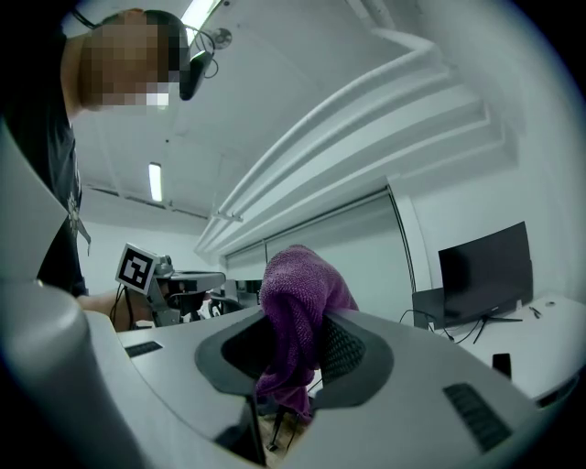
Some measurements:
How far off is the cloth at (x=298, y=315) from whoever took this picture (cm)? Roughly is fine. 8 centimeters
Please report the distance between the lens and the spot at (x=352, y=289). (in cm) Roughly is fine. 113 centimeters
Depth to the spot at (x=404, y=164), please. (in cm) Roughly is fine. 77 centimeters
